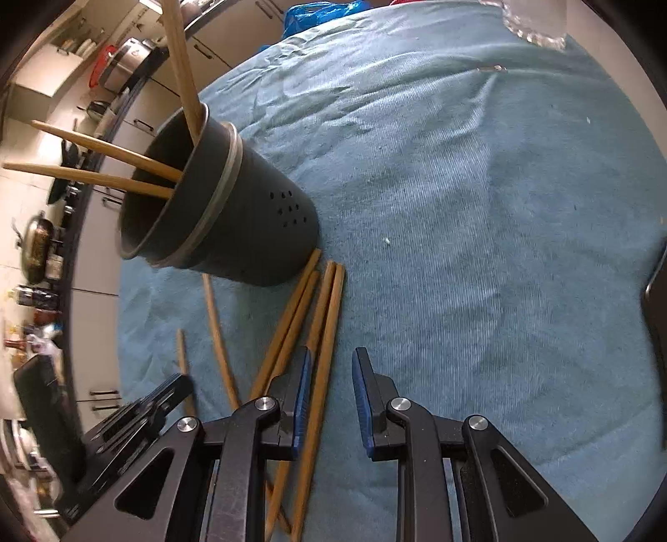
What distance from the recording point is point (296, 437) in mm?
67

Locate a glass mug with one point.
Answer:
(533, 25)

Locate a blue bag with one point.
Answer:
(321, 10)

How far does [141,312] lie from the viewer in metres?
0.26

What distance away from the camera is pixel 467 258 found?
0.12m

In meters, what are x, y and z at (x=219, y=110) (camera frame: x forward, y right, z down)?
(0.254, -0.144, -0.234)

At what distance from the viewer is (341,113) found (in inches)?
6.69

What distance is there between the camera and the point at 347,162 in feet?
0.53

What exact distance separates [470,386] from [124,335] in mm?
404

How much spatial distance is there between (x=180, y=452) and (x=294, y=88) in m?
0.29

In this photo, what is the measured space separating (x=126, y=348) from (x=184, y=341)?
6.42 inches

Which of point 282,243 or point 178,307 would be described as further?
point 178,307

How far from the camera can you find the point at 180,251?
0.09 meters

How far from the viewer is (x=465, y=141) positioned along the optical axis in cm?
12.7

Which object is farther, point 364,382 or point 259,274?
point 259,274

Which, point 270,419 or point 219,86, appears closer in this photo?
point 270,419

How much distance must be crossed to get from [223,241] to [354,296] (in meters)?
0.08

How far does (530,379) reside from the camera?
99mm

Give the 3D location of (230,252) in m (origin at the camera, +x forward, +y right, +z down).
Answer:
(0.114, -0.047, -0.017)

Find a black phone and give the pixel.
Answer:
(656, 313)
